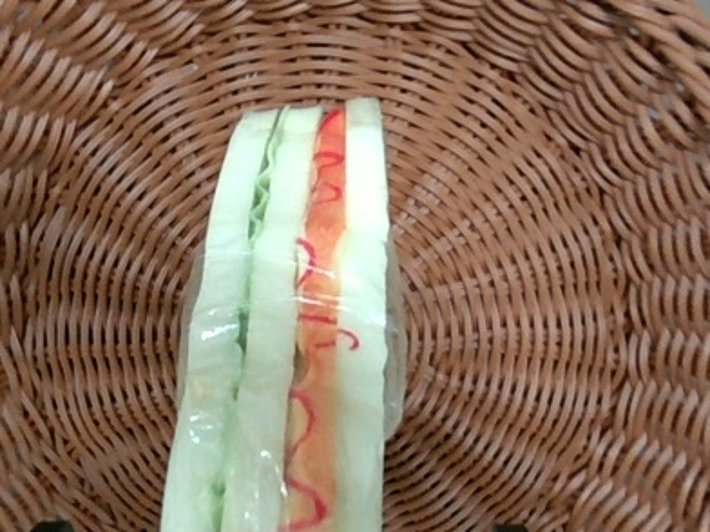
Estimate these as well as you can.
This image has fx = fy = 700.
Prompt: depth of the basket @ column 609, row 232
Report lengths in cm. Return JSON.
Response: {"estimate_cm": 25.2}

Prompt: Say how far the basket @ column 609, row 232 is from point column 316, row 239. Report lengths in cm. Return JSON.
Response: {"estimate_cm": 11.8}

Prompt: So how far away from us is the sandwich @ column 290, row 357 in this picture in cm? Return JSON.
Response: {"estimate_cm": 17.0}

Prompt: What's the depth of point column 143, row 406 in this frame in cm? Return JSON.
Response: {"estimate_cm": 26.0}

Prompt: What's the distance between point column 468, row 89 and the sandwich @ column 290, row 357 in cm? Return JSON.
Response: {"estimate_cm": 12.5}

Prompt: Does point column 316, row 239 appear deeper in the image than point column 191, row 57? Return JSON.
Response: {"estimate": false}

